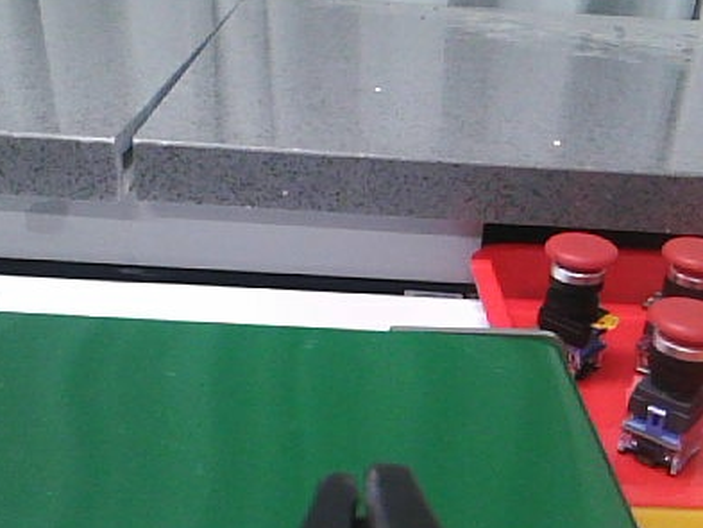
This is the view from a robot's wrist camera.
Q: Which one's further back, the spot at pixel column 410, row 0 or the spot at pixel column 562, row 405?
A: spot at pixel column 410, row 0
Q: Can you tell me which is farther away, the spot at pixel column 226, row 310 or the green conveyor belt at pixel column 165, row 448? It may not be in the frame, in which case answer "absent".
A: spot at pixel column 226, row 310
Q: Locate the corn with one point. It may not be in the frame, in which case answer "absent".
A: absent
Q: Let me know the depth of the spot at pixel column 564, row 187. I need it in millimetres. Leave out the unit.
A: 530
